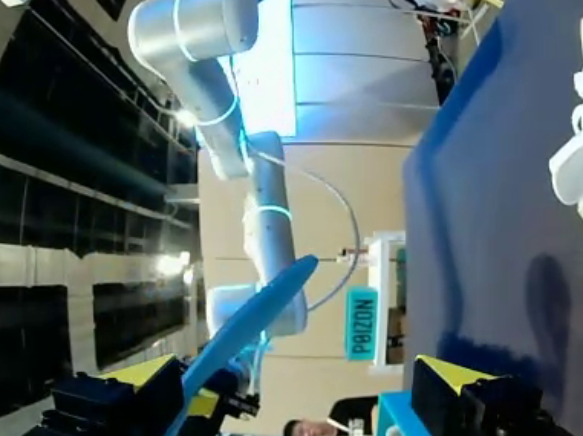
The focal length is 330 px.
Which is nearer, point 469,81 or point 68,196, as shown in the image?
point 469,81

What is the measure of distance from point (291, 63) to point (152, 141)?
409.8 cm

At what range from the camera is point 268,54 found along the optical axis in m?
1.753

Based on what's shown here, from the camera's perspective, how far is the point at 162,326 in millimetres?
5404

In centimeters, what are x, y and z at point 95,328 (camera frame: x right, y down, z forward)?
(-285.5, 154.5, 387.1)

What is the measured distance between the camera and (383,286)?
170.9 centimetres

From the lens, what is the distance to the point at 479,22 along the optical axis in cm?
153.4

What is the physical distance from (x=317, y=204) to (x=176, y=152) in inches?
174.42

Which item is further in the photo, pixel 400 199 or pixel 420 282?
pixel 400 199

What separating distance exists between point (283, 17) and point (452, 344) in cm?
183.0

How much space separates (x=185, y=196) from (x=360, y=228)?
14.135 feet

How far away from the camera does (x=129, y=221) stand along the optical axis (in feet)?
15.356

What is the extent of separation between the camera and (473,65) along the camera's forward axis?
1.547ft

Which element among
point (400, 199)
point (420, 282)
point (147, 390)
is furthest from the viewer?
point (400, 199)

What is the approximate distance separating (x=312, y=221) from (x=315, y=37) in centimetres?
148.1

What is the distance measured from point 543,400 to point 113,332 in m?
5.240

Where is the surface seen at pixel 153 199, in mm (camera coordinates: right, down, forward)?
(-2376, -340, 5238)

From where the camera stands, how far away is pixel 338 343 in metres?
2.276

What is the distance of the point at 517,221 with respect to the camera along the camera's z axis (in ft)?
1.229

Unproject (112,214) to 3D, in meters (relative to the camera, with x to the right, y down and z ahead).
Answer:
(-2.678, -0.080, 4.322)

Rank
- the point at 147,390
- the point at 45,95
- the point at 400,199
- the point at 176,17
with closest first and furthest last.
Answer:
the point at 147,390 → the point at 176,17 → the point at 400,199 → the point at 45,95

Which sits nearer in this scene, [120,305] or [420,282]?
[420,282]

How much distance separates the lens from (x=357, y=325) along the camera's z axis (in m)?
1.714
